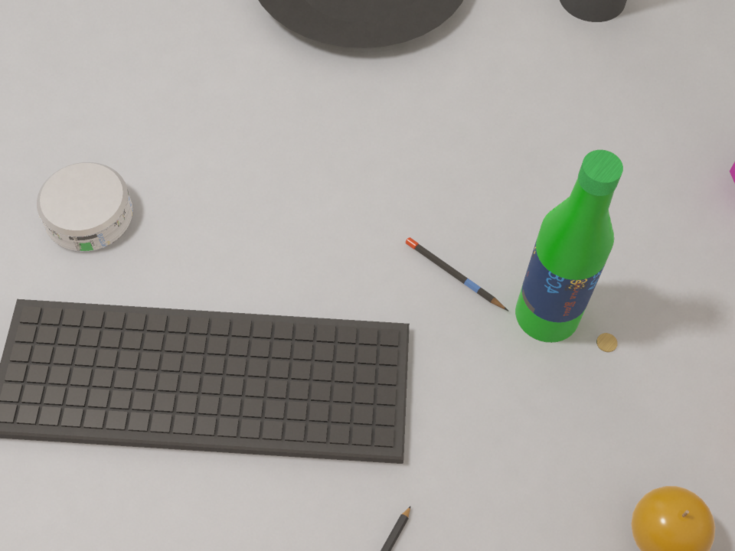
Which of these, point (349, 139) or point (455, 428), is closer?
point (455, 428)

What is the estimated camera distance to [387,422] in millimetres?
877

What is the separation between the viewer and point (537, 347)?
0.935 meters

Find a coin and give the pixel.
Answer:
(606, 342)

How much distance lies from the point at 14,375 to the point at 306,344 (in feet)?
0.836

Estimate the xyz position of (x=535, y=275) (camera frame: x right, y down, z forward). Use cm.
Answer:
(14.2, 0.0, 86.7)

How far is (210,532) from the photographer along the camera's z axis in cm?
84.2

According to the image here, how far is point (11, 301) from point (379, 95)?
0.424 m

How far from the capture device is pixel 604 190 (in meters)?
0.754

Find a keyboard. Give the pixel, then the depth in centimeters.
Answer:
[205,381], 89.1 centimeters

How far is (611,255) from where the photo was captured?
986mm

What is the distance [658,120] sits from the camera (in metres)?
1.071

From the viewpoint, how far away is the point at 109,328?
91.8 centimetres

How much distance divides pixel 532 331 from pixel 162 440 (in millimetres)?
341

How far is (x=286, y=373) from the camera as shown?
2.944 ft

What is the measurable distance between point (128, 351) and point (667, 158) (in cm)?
56.8

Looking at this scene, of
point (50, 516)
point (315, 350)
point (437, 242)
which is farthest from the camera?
point (437, 242)

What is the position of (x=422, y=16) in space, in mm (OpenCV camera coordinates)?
(60, -283, 1121)

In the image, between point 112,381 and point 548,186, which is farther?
point 548,186
